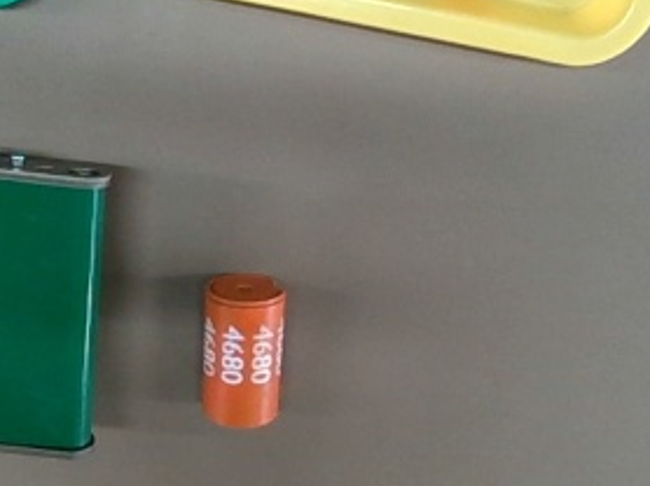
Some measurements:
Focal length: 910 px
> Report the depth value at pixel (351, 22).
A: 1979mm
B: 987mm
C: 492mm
C
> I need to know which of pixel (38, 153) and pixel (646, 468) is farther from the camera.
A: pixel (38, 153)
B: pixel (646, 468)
B
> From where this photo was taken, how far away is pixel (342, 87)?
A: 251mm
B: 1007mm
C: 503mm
C
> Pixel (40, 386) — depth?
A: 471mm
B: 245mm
A
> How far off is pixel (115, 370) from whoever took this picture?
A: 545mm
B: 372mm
A
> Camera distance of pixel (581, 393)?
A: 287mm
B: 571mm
B
